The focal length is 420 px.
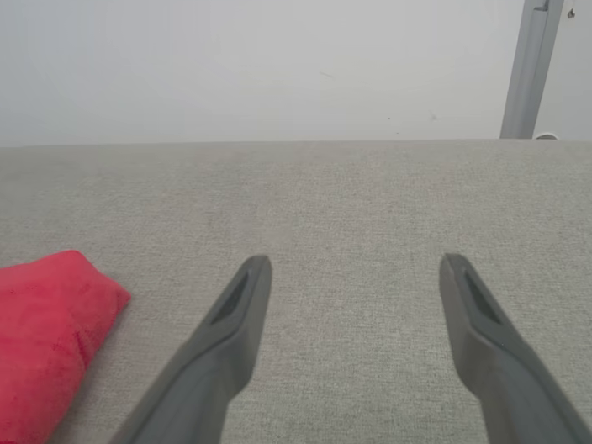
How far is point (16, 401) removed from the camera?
205 mm

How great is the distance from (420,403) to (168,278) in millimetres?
184

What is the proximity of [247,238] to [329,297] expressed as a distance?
0.285ft

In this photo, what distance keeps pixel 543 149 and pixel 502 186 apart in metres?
0.10

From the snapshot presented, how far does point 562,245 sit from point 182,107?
55.6cm

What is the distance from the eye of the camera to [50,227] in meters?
0.37

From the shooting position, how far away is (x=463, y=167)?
379 millimetres

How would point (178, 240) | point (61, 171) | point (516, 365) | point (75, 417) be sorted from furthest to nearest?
point (61, 171)
point (178, 240)
point (75, 417)
point (516, 365)

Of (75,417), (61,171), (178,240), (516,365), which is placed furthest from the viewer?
(61,171)

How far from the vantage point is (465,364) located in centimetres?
8.2

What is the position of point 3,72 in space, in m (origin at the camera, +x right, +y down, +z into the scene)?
(-0.439, -0.226, 0.658)

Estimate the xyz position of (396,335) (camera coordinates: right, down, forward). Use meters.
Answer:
(0.060, 0.067, 0.248)

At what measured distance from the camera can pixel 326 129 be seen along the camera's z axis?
0.65 meters

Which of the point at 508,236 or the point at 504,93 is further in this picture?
the point at 504,93

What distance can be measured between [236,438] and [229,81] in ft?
1.69

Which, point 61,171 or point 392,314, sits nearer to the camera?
point 392,314

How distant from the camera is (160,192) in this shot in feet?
1.29

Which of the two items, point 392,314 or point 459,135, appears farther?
point 459,135

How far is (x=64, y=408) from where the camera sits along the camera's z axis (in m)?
0.23

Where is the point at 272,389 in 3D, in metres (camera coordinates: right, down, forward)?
(-0.012, 0.091, 0.235)

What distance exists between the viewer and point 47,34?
61.2 cm

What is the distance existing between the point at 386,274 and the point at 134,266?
0.594 feet

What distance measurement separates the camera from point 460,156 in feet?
1.31
